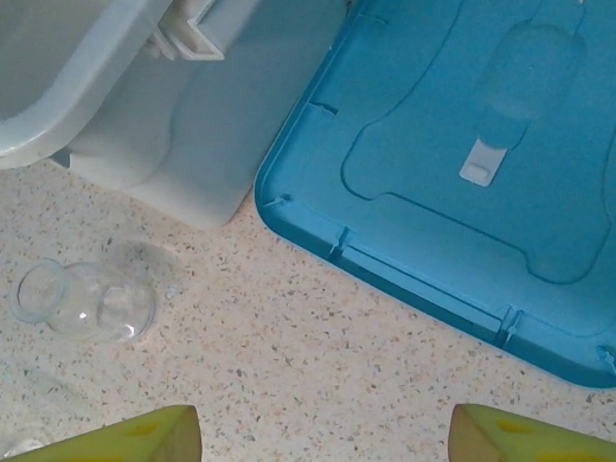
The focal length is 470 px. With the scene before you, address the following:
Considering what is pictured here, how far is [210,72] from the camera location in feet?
0.665

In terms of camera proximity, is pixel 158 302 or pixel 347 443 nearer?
pixel 347 443

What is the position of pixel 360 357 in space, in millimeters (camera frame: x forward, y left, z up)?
(267, -31, -74)

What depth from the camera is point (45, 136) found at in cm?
14.4

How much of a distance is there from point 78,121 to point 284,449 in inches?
8.06

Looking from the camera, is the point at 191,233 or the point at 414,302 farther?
the point at 191,233

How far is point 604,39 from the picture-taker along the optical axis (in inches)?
11.24

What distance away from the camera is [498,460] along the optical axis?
0.067m

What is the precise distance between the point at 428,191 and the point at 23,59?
0.357 meters

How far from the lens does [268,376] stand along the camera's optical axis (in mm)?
275

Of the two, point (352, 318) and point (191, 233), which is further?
point (191, 233)

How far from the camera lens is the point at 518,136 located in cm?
27.9

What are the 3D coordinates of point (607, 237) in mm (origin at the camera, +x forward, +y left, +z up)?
(251, -165, -4)

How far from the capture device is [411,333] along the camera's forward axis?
264 millimetres

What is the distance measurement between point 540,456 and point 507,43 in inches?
11.60

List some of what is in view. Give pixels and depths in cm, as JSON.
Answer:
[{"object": "flask", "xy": [84, 301], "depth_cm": 25.8}, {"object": "table", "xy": [327, 358], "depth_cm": 27.1}]

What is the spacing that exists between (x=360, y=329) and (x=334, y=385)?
3.6cm

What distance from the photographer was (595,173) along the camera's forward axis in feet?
0.862
